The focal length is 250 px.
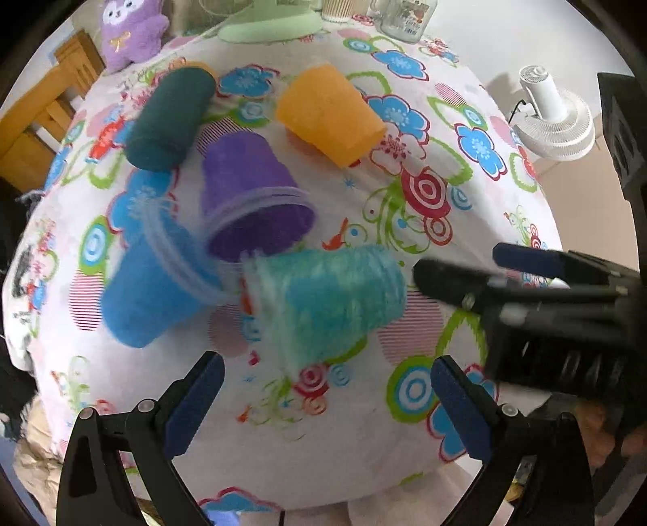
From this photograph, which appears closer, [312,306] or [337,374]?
[312,306]

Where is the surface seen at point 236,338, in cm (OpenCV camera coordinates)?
(-6.3, 4.0, 16.5)

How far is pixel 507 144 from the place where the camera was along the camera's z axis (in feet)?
0.795

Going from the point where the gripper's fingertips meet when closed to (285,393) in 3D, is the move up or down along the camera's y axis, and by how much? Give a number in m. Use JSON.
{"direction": "down", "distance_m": 0.045}

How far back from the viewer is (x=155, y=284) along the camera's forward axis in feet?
0.341

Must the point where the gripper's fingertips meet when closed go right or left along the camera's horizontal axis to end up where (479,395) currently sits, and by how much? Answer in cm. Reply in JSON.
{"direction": "right", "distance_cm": 5.7}

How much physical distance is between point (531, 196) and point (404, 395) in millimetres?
298

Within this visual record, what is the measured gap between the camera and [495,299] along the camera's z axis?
6.9cm

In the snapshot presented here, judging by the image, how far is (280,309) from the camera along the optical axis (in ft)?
0.363

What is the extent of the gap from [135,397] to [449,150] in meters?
0.385

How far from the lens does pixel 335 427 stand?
16.3 cm

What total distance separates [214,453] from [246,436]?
0.034 meters

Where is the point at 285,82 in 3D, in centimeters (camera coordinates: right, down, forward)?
(-4.5, -22.2, 20.8)

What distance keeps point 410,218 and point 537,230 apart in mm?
194

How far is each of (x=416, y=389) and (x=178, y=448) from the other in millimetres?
171

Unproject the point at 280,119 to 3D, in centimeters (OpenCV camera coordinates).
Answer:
(-3.7, -13.2, 16.8)

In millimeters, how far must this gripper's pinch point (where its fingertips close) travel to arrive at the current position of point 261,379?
66

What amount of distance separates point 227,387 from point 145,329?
73 mm

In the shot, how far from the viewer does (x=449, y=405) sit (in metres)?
0.086

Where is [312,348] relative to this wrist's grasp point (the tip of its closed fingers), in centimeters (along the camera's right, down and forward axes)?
(-0.6, -0.2, -1.2)

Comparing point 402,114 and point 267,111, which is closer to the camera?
point 267,111

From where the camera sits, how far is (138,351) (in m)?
0.152

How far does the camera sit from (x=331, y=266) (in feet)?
0.400

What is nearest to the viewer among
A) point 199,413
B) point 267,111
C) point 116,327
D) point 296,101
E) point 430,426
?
point 199,413

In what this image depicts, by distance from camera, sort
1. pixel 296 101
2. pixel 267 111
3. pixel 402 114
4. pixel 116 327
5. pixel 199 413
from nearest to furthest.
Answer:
1. pixel 199 413
2. pixel 116 327
3. pixel 296 101
4. pixel 267 111
5. pixel 402 114

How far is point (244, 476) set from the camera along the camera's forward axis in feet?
0.481
